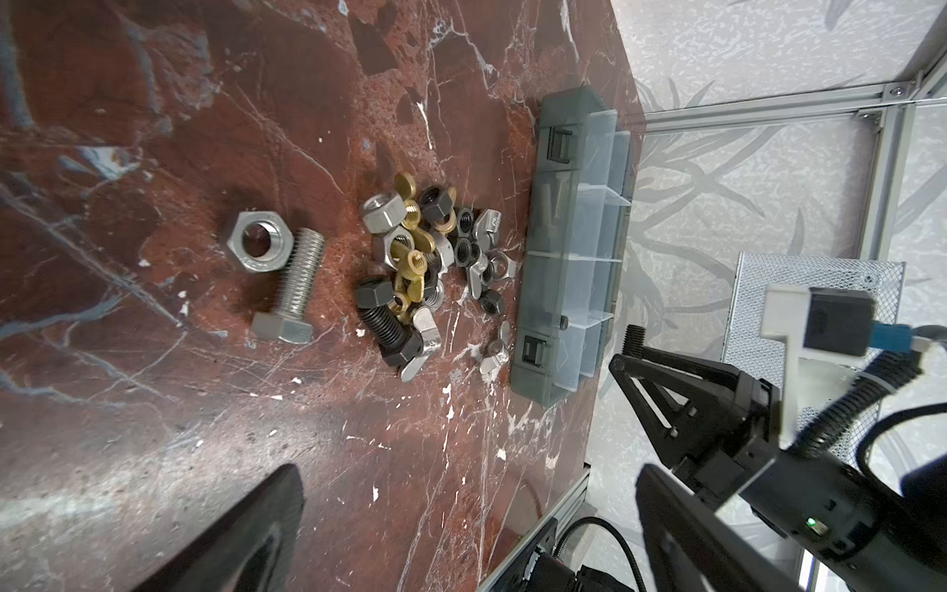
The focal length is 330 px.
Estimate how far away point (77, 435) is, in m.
0.11
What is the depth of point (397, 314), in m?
0.21
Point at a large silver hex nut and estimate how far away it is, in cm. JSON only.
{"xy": [271, 262], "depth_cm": 14.5}
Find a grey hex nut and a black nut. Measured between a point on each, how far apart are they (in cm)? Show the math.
Grey hex nut: pixel (382, 208), depth: about 17.5 cm
Black nut: pixel (373, 288), depth: about 18.2 cm
Difference in the image plane: about 4.0 cm
Depth difference = 18.2 - 17.5 = 0.7 cm
Distance = sqrt(difference in the image plane^2 + depth difference^2) = sqrt(4.0^2 + 0.7^2) = 4.1 cm
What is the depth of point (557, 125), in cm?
31.6
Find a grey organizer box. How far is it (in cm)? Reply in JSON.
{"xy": [550, 342], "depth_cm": 33.3}
